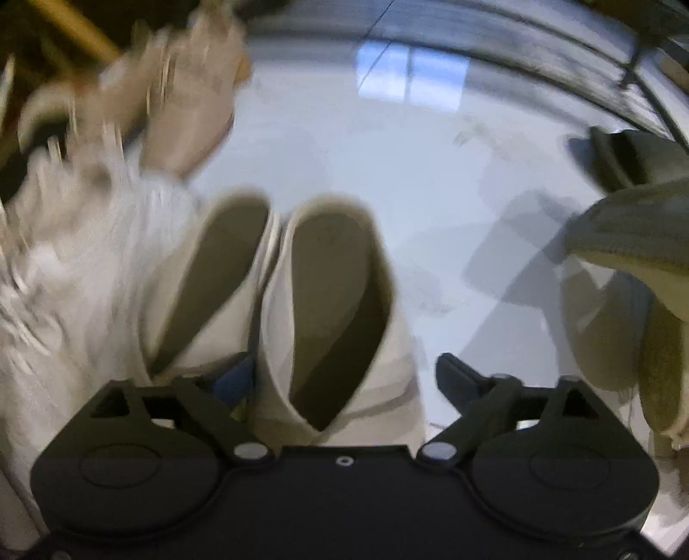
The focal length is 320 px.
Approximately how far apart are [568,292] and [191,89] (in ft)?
1.229

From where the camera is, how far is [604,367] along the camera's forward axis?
0.562 feet

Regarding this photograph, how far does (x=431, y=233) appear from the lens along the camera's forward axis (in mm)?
227

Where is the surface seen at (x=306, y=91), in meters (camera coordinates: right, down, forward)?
(-0.041, -0.213, 0.317)

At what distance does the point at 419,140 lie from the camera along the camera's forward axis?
0.272m

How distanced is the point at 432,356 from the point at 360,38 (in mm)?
458

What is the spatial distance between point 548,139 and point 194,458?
394 millimetres

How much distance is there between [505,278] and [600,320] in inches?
3.64

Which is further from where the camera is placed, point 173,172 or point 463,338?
point 173,172

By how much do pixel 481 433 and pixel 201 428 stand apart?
0.063 meters

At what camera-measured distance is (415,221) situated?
232 millimetres

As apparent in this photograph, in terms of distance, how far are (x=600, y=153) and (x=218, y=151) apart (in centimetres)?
41.1

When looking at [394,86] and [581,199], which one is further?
[394,86]

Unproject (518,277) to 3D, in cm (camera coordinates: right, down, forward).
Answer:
(12.8, -0.1, 20.9)

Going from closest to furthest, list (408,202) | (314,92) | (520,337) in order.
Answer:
(520,337)
(408,202)
(314,92)

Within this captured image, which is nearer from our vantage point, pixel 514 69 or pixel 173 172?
pixel 173 172

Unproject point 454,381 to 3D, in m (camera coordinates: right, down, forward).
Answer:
(0.041, 0.037, 0.108)

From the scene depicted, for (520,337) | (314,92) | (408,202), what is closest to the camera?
(520,337)

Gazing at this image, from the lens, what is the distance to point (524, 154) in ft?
0.869

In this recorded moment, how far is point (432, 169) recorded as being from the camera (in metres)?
0.255

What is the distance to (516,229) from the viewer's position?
0.745ft

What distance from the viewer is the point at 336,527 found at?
0.121 feet

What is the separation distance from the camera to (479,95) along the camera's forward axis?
30.9cm
